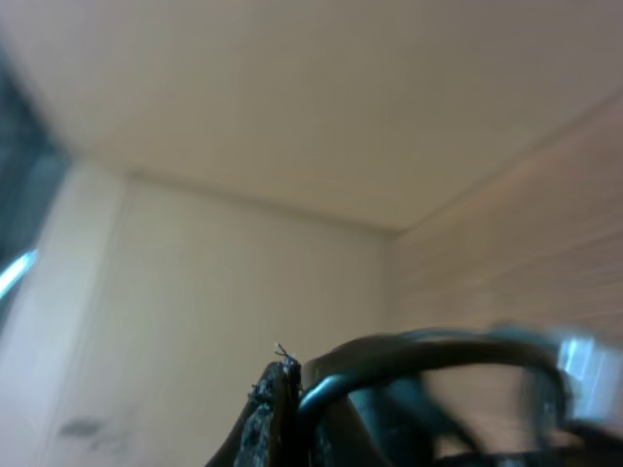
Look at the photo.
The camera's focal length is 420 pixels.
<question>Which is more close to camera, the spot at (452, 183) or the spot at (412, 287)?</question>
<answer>Of the spot at (452, 183) and the spot at (412, 287), the lower depth value goes to the spot at (452, 183).</answer>
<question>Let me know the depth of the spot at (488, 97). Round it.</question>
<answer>The camera sees the spot at (488, 97) at a depth of 21 inches.</answer>
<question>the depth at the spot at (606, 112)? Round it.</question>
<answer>As far as I can tell, the spot at (606, 112) is 20 inches from the camera.</answer>
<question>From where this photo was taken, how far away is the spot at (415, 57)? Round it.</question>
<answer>Along the camera's viewing axis, the spot at (415, 57) is 19 inches out.</answer>
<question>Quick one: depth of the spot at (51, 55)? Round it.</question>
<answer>In this image, the depth of the spot at (51, 55) is roughly 22 inches.</answer>
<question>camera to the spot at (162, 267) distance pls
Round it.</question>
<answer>The spot at (162, 267) sits 38 inches from the camera.</answer>
